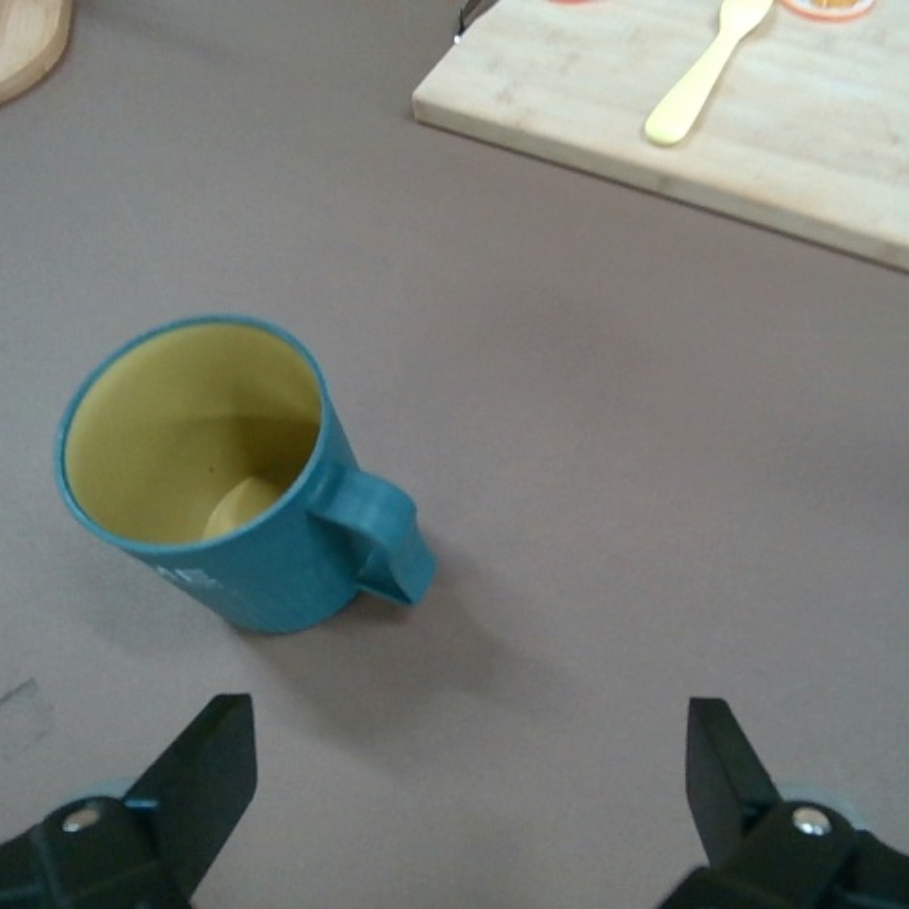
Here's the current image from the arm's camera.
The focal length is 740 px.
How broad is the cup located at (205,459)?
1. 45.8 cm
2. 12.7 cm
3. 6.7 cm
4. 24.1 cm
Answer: 3. 6.7 cm
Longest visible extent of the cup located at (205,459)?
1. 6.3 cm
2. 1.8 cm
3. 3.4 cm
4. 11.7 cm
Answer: 4. 11.7 cm
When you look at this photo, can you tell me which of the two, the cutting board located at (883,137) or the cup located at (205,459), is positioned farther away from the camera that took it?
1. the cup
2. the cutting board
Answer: 2. the cutting board
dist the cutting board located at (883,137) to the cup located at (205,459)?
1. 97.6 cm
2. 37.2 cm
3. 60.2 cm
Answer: 2. 37.2 cm
